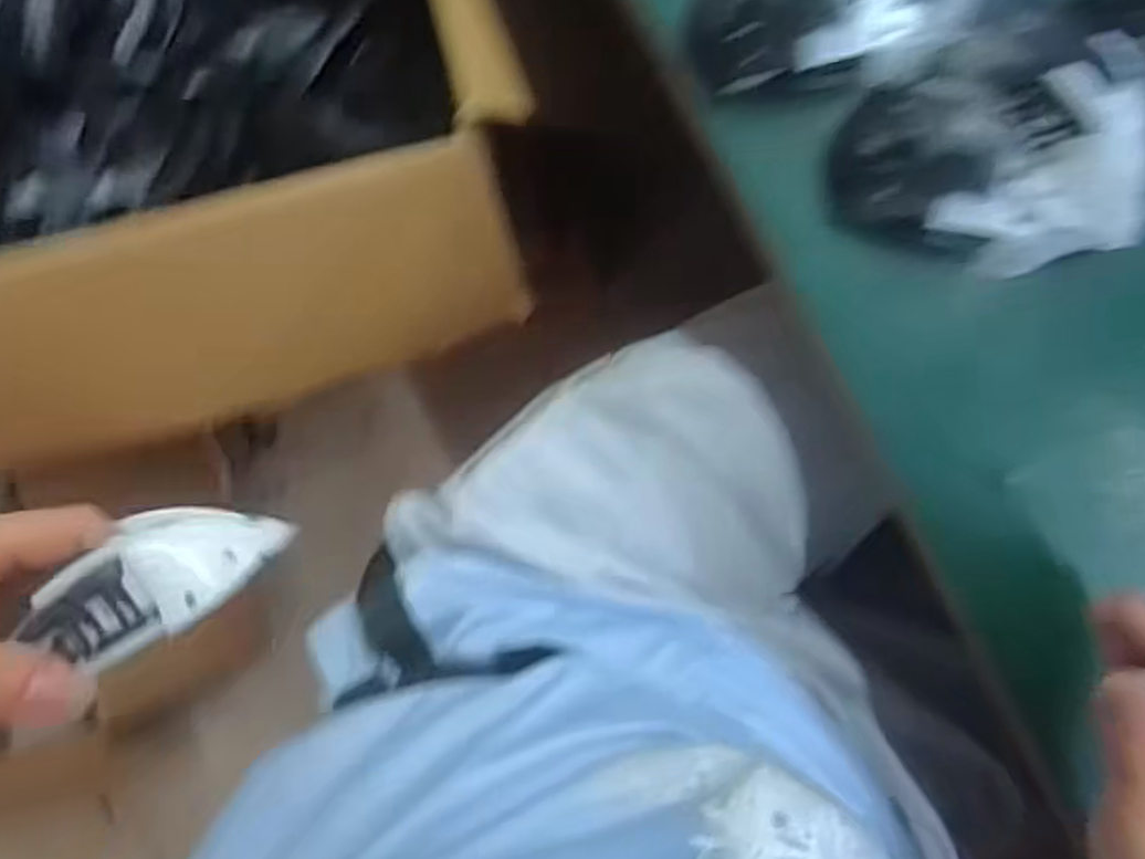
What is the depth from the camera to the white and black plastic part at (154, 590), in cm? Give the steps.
Opposite edges: (13, 638), (296, 527)
Physical span parallel to the image plane ≈ 10.7 cm
Span in the image = √((296 − 13)² + (638 − 527)²) = 304 px
Focal length ≈ 880 px
Depth = focal length × physical span ÷ span in the image = 880 × 10.7 ÷ 304 = 31.0 cm
